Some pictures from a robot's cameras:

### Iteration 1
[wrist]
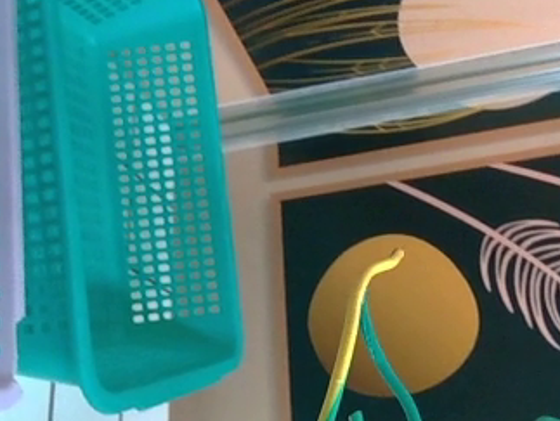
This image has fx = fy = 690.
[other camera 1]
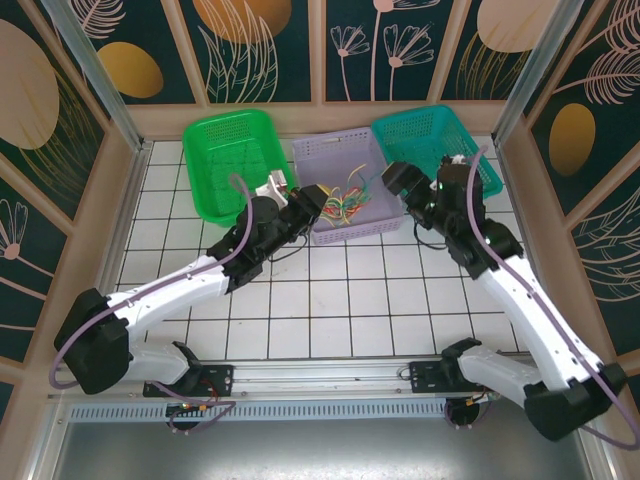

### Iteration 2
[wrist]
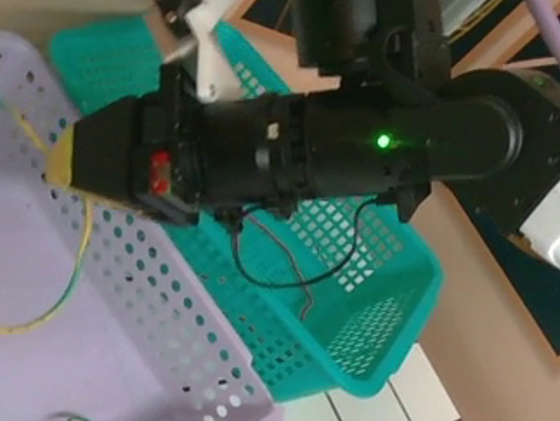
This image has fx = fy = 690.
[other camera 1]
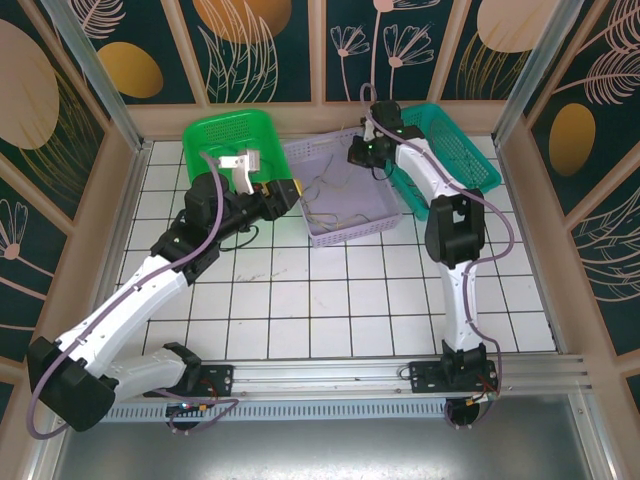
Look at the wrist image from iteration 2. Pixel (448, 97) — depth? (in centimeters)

30.6 centimetres

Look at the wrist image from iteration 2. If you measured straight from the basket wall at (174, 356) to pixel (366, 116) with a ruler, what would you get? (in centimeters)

26.5 centimetres

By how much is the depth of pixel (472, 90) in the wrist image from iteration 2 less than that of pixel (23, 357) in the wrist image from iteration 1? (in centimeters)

8.4 centimetres

